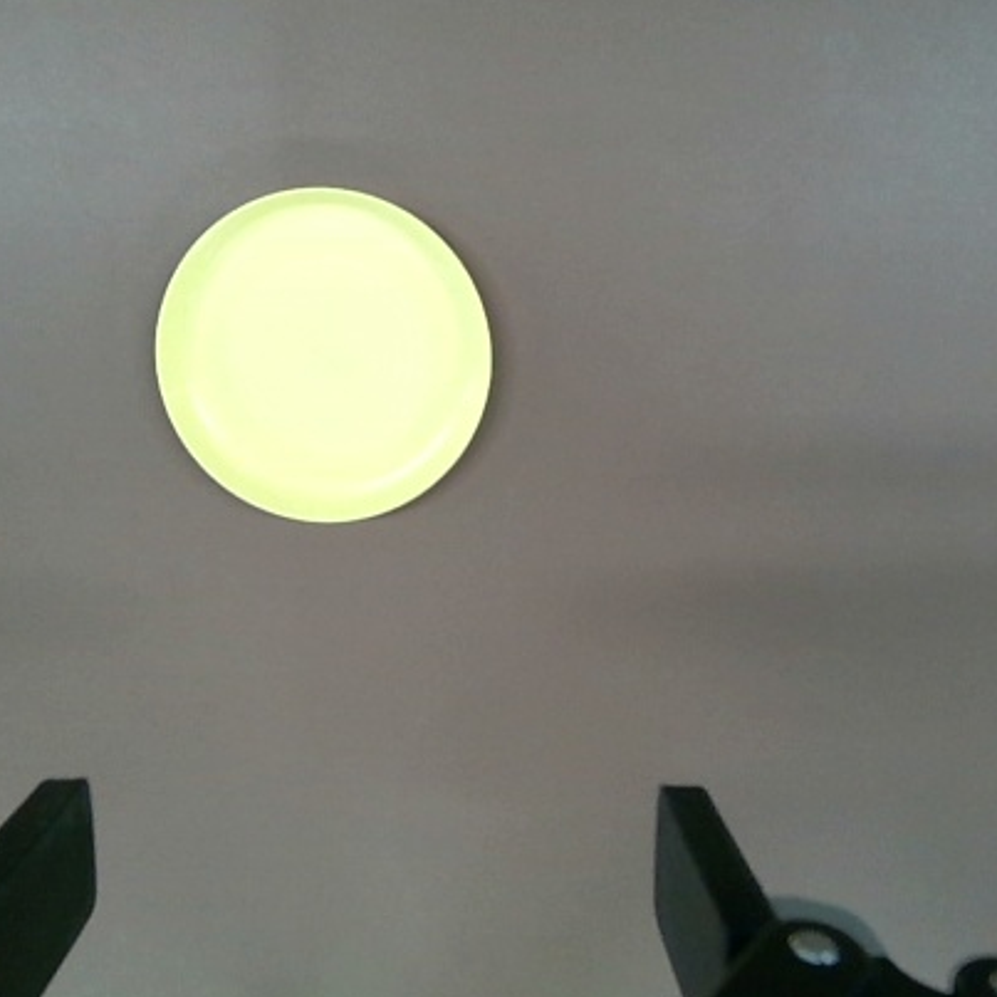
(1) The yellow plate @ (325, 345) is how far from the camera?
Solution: 53.7 centimeters
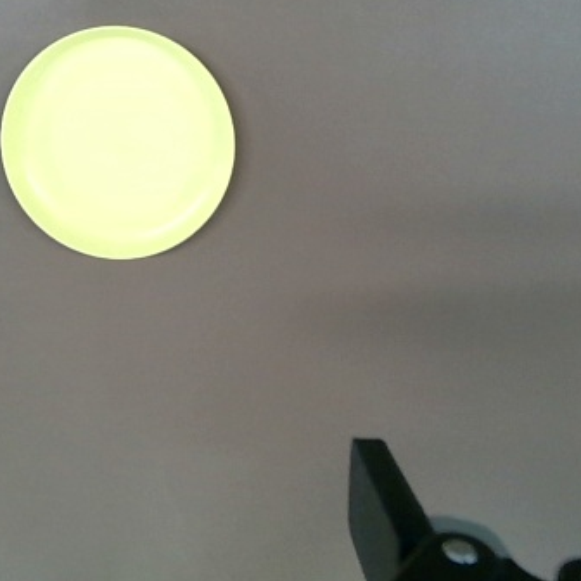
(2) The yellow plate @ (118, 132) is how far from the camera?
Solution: 53.8 centimeters
